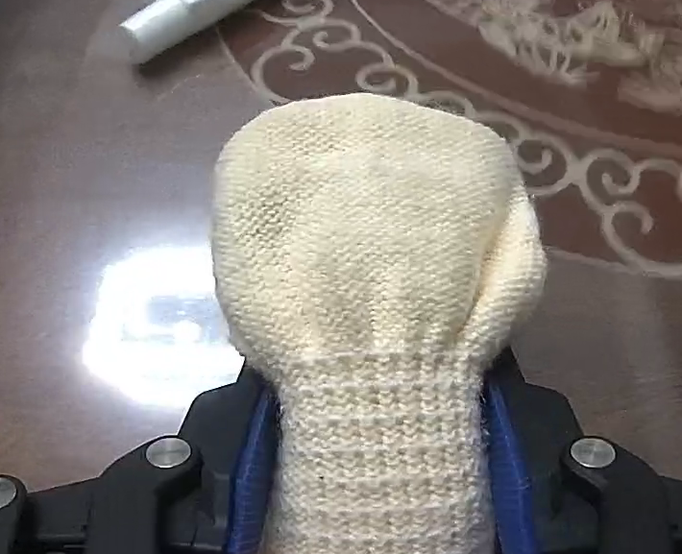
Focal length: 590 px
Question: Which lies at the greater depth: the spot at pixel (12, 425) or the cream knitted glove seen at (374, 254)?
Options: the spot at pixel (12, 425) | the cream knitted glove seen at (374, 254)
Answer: the spot at pixel (12, 425)

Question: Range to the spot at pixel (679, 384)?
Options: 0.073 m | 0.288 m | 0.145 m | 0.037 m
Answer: 0.145 m

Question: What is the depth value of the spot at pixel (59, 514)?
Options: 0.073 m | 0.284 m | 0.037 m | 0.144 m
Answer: 0.073 m

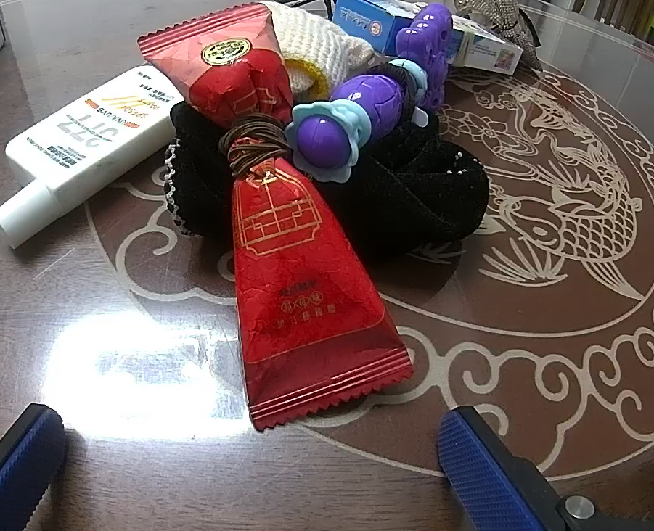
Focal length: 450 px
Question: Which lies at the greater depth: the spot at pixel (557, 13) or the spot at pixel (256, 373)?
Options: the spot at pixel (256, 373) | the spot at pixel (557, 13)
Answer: the spot at pixel (557, 13)

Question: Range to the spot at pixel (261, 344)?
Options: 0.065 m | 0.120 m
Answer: 0.120 m

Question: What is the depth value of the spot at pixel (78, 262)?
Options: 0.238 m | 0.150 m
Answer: 0.150 m

